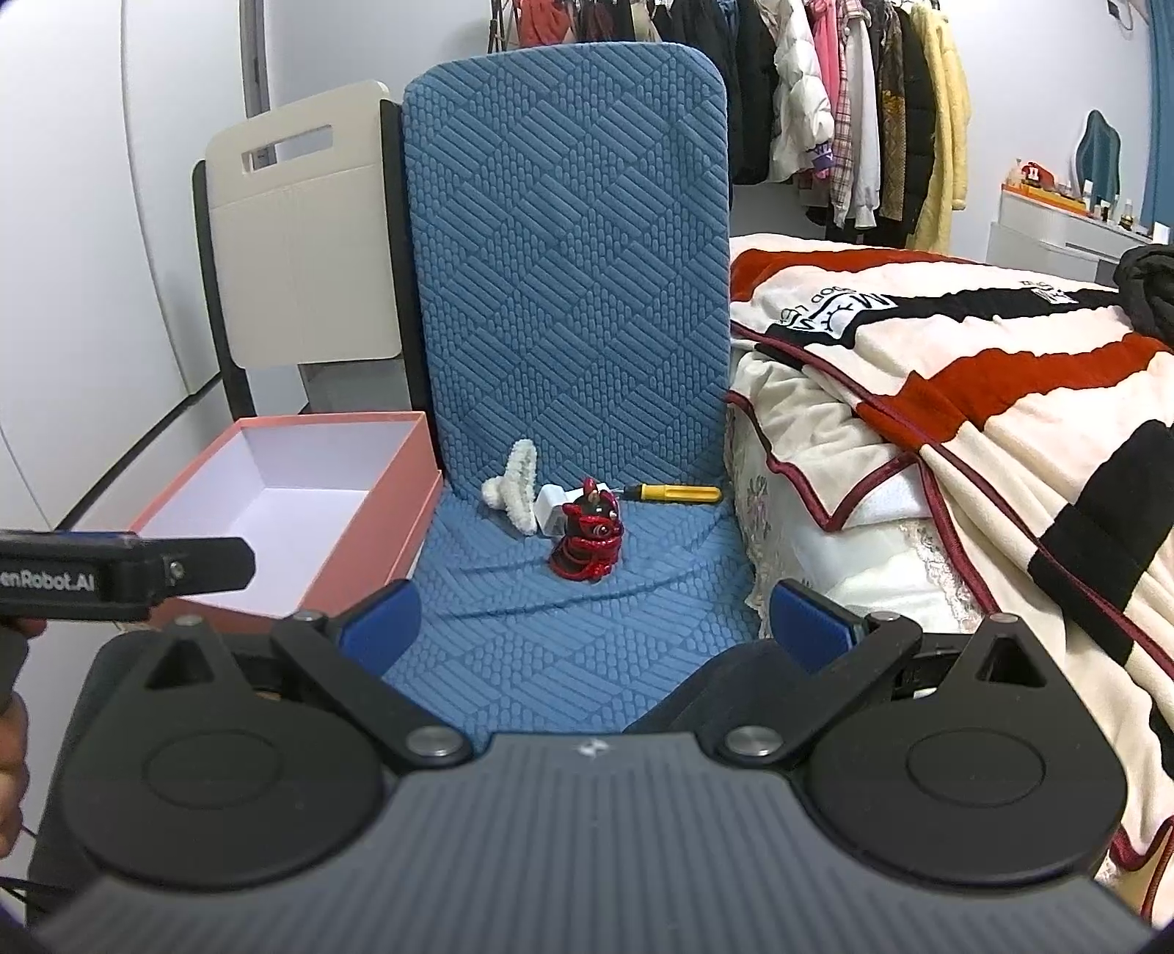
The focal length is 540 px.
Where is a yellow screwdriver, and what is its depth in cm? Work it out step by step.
Pixel: (646, 492)
Edge pixels: (622, 492), (721, 495)
Size in the image = sqrt((721 - 622)^2 + (495 - 492)^2) = 99 px
Real size: about 11.9 cm
Depth = focal length * real size / size in the image = 540 * 11.9 / 99 = 64.9 cm
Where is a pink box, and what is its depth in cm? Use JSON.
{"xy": [332, 498], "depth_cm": 67.4}
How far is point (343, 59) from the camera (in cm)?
135.7
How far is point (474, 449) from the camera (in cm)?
64.3
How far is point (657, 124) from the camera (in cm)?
47.9
